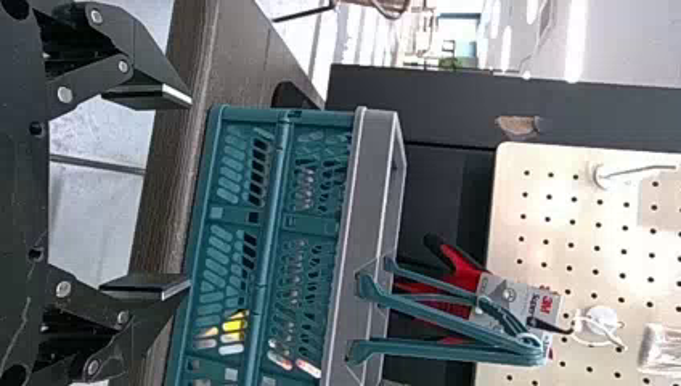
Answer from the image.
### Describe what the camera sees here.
A teal plastic basket with a grey rim and teal handles is seen sideways between dark gripper jaws, with a red and grey 3M glove and a pegboard to its right.

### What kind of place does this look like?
It looks like a brightly lit indoor room, such as an office or lab.

### Depth to pixel (x=246, y=190), please. Tell me briefly.
The camera is 291 millimetres from pixel (x=246, y=190).

### How much greater is the camera distance to pixel (x=534, y=121) than to pixel (x=254, y=217)? Tell me briefly.
Roughly 241 millimetres farther from the camera.

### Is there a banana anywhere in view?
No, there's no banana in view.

### Depth check: which is nearer the camera, pixel (x=630, y=197) or pixel (x=463, y=108)? Tell me briefly.
pixel (x=630, y=197)

### How far off is the basket at (x=273, y=234) from whoever took this picture? Tell me briefly.
I'd say 273 millimetres.

